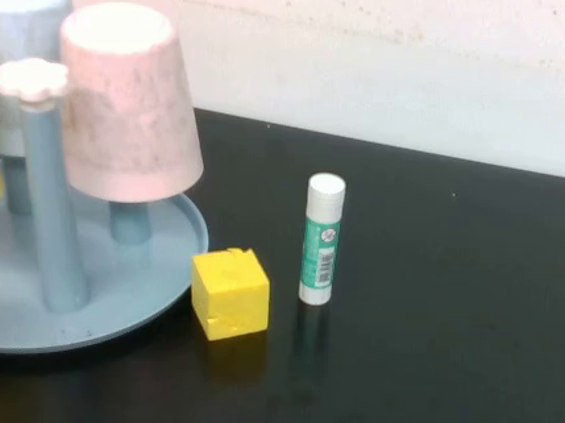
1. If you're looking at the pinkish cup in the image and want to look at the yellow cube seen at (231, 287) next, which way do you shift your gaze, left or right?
right
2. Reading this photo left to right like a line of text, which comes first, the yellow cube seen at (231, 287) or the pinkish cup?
the pinkish cup
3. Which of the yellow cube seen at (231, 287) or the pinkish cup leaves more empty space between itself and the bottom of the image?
the pinkish cup
